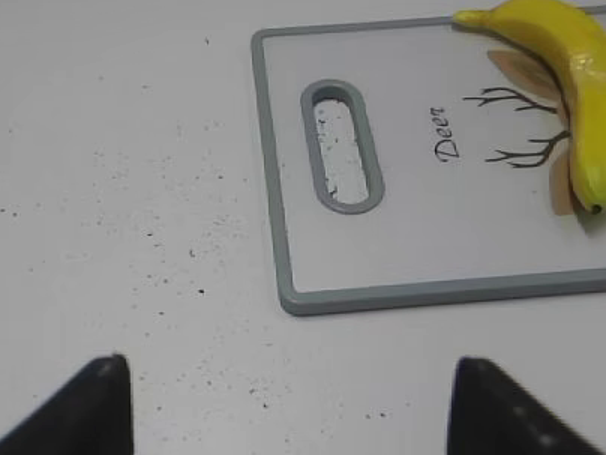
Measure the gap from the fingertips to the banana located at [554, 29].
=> 415 mm
